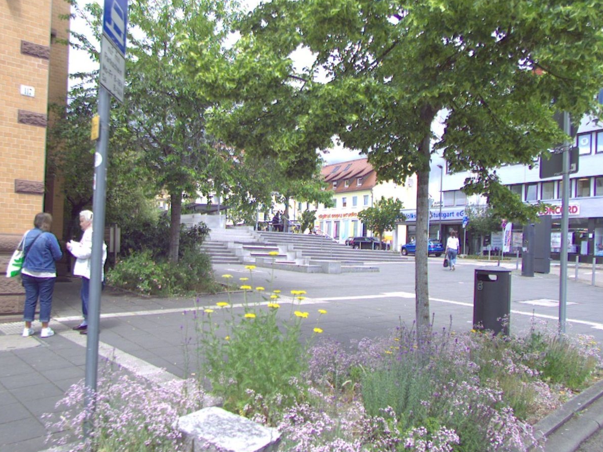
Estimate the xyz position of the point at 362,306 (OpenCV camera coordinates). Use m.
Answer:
(1.17, 1.53, 10.02)

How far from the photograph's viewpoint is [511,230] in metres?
46.8

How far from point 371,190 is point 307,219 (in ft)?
33.6

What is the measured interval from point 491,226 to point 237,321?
129ft

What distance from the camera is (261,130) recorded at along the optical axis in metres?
4.49

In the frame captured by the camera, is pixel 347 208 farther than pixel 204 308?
Yes

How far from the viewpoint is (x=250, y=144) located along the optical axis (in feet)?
16.0

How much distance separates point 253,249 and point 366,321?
50.6 feet

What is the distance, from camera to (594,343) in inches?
302

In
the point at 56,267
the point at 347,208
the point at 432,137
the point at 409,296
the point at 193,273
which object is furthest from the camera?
the point at 347,208

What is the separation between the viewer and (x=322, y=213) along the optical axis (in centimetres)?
7521

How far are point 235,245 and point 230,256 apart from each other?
37.5 inches

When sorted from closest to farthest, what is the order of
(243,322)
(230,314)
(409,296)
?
(243,322) < (230,314) < (409,296)

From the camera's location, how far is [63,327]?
6.85 m

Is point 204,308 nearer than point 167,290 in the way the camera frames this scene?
Yes

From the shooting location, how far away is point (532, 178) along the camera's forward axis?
4879 centimetres

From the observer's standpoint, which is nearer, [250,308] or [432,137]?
[432,137]

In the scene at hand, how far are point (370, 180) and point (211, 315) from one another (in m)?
62.2

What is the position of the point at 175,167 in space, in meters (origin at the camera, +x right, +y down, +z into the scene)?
(-2.51, -1.12, 9.77)

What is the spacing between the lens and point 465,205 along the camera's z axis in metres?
50.7

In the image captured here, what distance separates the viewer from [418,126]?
4.82 m

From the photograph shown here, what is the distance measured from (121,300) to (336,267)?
10.4 metres

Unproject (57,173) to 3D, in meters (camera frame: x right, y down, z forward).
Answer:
(-6.14, -1.28, 11.98)
